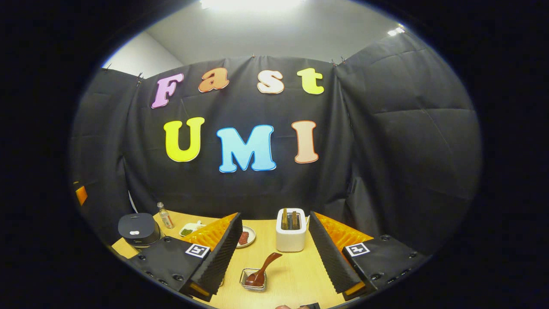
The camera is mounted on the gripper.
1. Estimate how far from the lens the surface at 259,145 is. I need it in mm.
840
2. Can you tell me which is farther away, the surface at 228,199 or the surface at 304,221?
surface at 228,199
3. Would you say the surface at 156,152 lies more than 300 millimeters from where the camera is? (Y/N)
Y
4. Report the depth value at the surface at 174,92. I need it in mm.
729
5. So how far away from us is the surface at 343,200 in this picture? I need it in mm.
873
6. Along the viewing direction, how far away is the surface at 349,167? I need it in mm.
905
